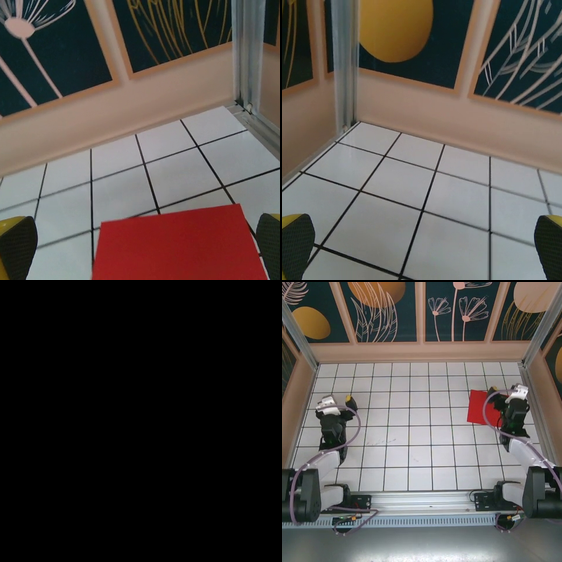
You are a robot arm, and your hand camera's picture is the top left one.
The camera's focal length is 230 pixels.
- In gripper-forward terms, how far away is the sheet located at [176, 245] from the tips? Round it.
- 13 cm
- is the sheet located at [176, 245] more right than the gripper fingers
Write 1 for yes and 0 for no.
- 1
